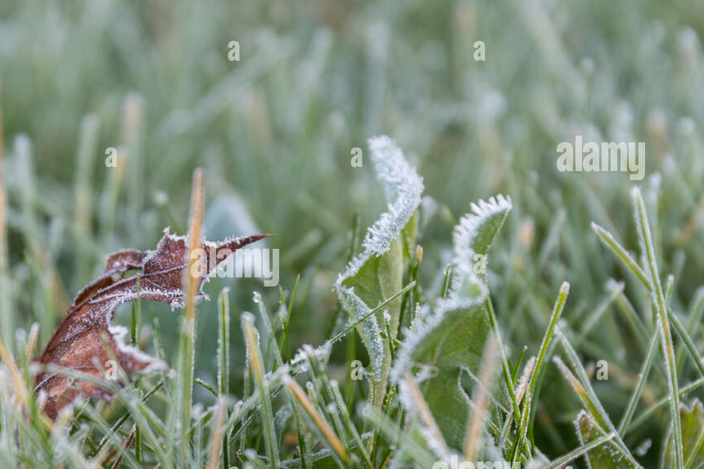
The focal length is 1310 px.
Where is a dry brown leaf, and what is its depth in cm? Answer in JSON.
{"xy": [101, 304], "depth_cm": 26.6}
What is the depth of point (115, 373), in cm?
24.9
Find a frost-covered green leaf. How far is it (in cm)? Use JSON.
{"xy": [382, 258], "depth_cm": 25.6}
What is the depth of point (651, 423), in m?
0.291
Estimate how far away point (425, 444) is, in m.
0.232
